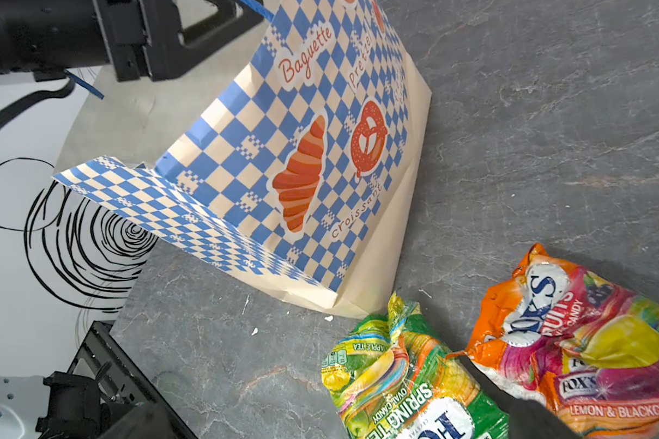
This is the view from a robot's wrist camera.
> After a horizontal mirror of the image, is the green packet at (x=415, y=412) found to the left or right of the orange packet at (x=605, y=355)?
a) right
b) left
a
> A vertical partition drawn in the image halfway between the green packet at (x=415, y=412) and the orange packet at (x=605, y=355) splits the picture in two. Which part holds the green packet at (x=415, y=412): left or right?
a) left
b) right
a
